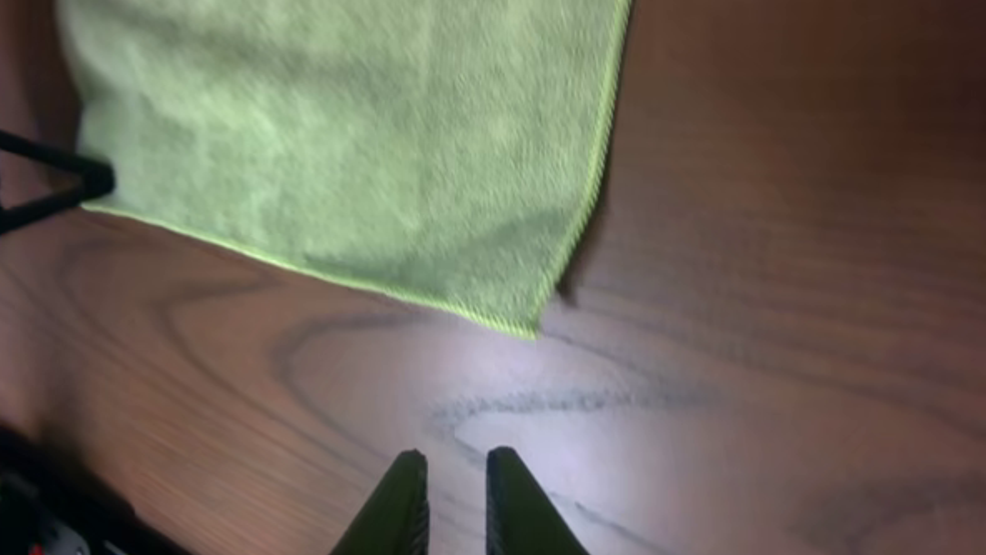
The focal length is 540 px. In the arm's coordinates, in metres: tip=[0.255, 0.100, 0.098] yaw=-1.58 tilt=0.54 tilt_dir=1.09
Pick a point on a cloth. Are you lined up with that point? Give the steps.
Cloth: at (357, 134)
Where the gripper would land: (599, 338)
Gap right in the image ≈ -0.104 m
Gap up in the image ≈ 0.073 m
Image right, in the arm's axes = (cos(yaw), sin(yaw)) = (cos(-1.58), sin(-1.58)) = (-0.009, -1.000)
Image up, in the arm's axes = (-sin(yaw), cos(yaw)) = (1.000, -0.009)
Move = gap right · image right + gap up · image up = -0.104 · (-0.009, -1.000) + 0.073 · (1.000, -0.009) = (0.074, 0.103) m
Goal = tip + move = (0.255, 0.100) + (0.074, 0.103) = (0.329, 0.203) m
Distance to move = √(0.074² + 0.103²) = 0.127 m
Lined up (within 0.02 m)? 0.127 ≥ 0.02, so no
